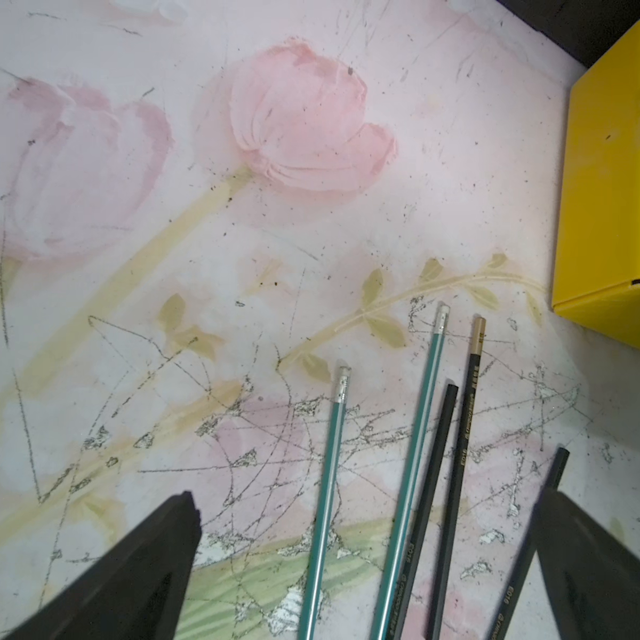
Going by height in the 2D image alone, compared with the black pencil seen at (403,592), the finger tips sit higher.
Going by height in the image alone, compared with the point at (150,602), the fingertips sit higher.
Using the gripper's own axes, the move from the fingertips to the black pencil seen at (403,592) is 20 mm right, 126 mm down and 47 mm forward.
